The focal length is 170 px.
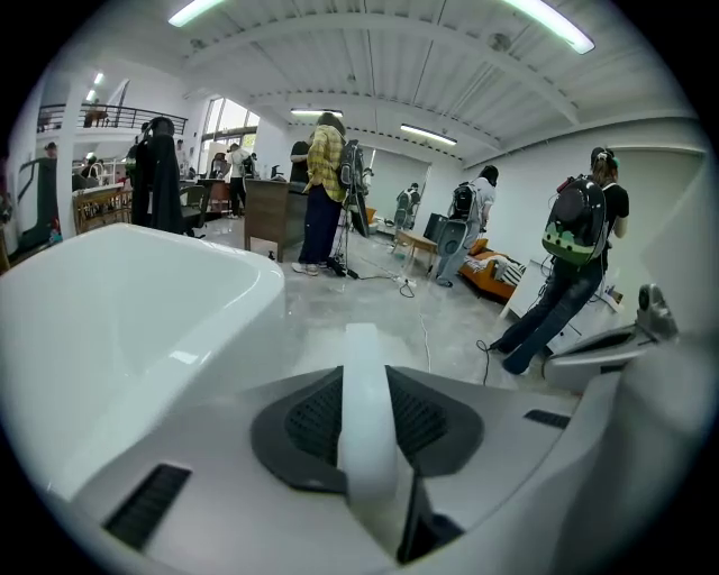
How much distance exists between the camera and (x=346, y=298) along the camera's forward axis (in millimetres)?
1282

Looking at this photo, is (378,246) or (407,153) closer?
(378,246)

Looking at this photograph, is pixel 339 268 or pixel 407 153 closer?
pixel 339 268

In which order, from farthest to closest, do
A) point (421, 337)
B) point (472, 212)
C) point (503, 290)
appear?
point (503, 290), point (472, 212), point (421, 337)

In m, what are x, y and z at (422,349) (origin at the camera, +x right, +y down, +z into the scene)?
(0.380, 0.381, 0.942)

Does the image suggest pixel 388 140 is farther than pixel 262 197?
Yes

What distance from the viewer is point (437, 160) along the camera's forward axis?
393.8 centimetres

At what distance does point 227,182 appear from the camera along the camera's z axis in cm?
270.3

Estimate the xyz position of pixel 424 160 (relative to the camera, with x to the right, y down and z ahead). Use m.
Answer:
(1.855, -3.630, 4.030)

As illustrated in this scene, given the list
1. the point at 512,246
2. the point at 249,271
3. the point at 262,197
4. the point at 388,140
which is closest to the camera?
the point at 249,271

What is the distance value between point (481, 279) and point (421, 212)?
3.496 meters

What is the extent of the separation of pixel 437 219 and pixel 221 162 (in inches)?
210.79

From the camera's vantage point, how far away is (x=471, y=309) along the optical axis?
5.340 ft

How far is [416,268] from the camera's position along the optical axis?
2.466 m

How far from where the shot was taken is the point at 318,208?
4.144 feet

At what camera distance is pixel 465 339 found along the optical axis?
1.115m

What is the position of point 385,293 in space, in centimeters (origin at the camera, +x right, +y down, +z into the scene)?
(23.7, 6.7, 150.0)

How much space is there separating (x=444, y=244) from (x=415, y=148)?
3.964 meters

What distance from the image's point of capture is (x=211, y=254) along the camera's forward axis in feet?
0.667

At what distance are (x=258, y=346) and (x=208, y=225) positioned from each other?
138.53 inches

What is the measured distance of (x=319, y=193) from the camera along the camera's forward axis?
1209 millimetres

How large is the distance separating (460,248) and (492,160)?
123.20 inches

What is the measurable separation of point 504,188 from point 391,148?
10.643 ft
